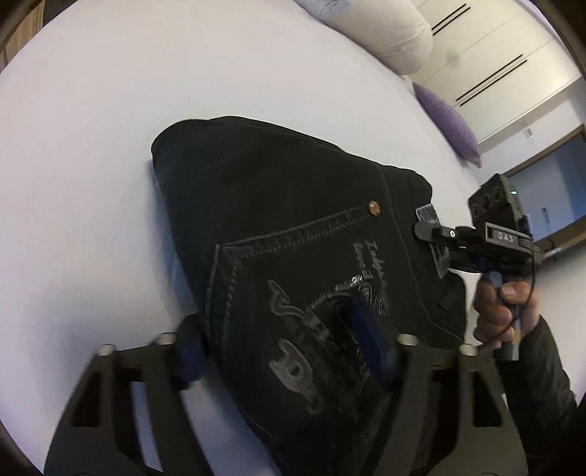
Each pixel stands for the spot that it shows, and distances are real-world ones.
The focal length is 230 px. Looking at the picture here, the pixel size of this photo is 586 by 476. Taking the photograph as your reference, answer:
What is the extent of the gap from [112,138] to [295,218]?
0.16 m

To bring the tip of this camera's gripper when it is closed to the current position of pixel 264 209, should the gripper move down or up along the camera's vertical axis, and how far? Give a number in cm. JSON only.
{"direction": "up", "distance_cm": 5.1}

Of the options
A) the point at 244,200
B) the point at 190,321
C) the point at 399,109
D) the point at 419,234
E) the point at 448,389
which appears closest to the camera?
the point at 448,389

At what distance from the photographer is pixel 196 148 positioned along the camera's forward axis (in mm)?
123

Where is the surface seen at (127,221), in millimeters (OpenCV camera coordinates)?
(-101, -11, 118)

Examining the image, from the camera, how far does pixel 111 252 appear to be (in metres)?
0.11

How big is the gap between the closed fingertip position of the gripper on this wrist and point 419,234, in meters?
0.16

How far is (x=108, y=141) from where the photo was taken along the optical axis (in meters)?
0.12

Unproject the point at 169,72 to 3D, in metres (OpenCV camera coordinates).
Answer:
(-0.124, -0.175, 0.167)

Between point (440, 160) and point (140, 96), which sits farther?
point (440, 160)

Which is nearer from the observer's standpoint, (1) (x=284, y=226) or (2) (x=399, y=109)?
(1) (x=284, y=226)

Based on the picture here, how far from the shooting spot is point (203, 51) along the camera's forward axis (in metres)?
0.20

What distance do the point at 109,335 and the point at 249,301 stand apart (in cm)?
9.2

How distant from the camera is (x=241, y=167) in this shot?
0.423ft

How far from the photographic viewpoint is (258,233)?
0.12 meters

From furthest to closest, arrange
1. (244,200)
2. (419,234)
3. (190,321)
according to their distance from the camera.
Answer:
1. (419,234)
2. (244,200)
3. (190,321)

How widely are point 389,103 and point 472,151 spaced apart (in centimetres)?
53.1

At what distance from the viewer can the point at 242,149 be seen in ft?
0.44

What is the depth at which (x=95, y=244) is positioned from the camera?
0.10 meters

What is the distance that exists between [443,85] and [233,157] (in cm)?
267.4

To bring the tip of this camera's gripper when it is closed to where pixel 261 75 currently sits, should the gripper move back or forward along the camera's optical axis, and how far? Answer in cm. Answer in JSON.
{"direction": "forward", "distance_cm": 10.3}

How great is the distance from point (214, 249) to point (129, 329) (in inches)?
2.94

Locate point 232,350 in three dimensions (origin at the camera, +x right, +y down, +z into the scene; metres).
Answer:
(-0.024, 0.050, 0.090)

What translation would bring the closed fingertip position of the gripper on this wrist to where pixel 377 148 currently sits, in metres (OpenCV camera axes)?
(0.136, -0.171, 0.174)

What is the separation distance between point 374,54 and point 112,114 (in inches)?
42.02

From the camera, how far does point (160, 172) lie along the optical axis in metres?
0.12
